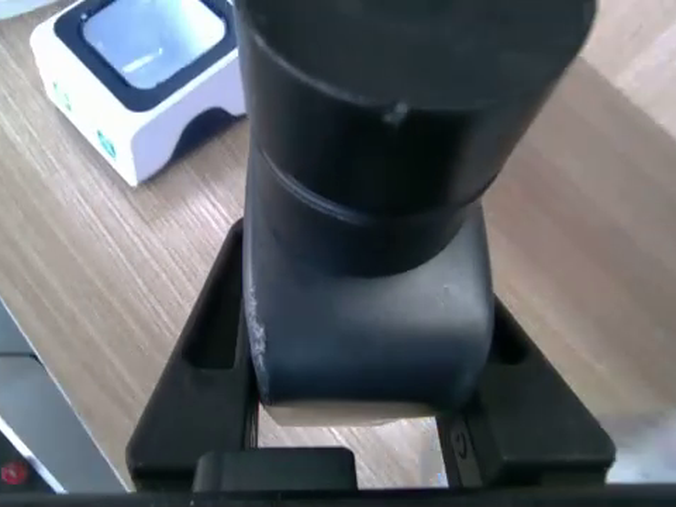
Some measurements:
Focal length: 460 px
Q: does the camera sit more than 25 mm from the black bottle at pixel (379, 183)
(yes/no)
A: yes
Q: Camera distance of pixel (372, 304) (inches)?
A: about 2.8 in
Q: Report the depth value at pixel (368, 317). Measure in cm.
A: about 7.2 cm
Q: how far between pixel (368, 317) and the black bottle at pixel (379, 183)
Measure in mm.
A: about 27 mm
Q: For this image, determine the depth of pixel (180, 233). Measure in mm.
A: about 300 mm
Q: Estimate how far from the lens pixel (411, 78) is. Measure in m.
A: about 0.043 m
